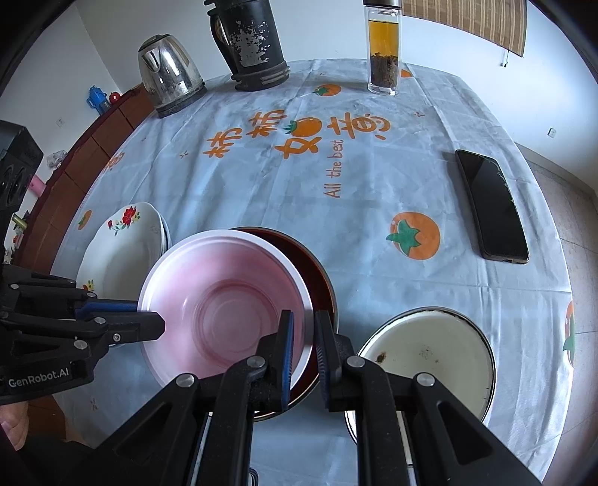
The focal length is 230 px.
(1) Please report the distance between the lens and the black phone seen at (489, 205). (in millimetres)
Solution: 192 millimetres
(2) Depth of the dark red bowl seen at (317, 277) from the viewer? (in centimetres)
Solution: 14.1 centimetres
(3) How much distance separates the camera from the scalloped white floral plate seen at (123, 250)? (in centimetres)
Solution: 23.0 centimetres
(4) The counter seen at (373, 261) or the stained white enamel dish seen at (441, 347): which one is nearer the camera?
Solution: The stained white enamel dish
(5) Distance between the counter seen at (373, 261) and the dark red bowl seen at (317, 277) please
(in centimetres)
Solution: 7.6 centimetres
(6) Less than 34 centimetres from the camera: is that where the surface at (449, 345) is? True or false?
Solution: True
